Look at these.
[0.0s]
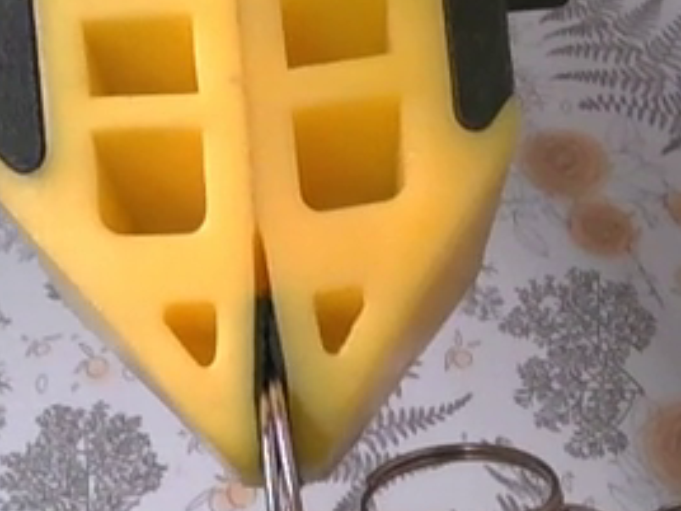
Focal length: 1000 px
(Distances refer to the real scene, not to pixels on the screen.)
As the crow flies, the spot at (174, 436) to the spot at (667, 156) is 10 in.
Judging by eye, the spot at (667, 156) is 18 in from the camera.
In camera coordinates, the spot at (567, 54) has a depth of 20 in.
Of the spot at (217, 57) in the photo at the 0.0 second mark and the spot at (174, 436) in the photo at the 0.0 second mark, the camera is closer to the spot at (217, 57) in the photo at the 0.0 second mark.
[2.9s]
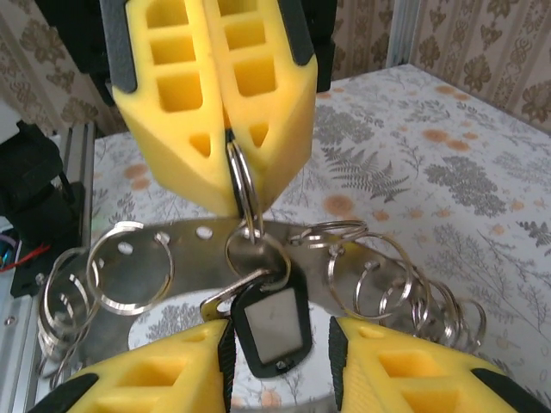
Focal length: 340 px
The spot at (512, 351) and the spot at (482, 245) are 5 in apart.
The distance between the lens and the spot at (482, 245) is 15 in.
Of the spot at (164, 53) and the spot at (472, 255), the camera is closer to the spot at (164, 53).
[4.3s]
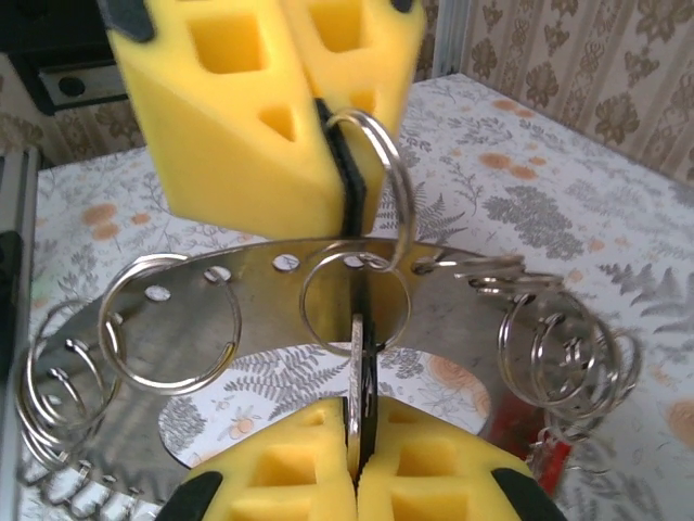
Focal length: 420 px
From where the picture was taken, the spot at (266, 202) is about 3 in away.
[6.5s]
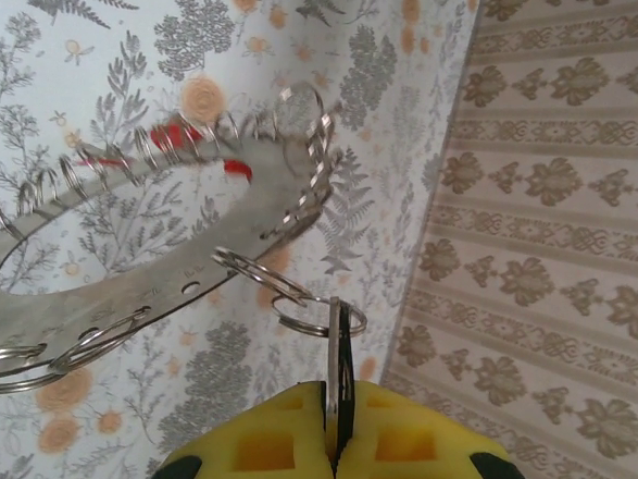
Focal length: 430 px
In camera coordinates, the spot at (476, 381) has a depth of 24 in.
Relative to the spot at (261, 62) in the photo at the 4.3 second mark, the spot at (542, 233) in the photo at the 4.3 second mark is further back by 15 in.
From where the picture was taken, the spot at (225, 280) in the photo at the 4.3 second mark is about 3 in away.
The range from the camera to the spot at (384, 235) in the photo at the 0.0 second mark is 4 in.
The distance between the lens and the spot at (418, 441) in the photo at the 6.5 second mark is 3 in.
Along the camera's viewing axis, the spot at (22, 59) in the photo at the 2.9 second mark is 23 in out.
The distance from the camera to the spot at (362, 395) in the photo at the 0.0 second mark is 4 in.
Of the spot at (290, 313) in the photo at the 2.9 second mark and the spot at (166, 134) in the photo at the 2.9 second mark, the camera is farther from the spot at (290, 313) in the photo at the 2.9 second mark.
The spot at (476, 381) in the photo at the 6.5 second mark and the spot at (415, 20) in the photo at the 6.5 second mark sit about 20 in from each other.
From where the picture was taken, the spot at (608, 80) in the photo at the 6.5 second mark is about 22 in away.
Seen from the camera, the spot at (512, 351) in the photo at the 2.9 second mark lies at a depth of 12 in.
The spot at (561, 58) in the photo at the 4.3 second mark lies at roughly 25 in from the camera.
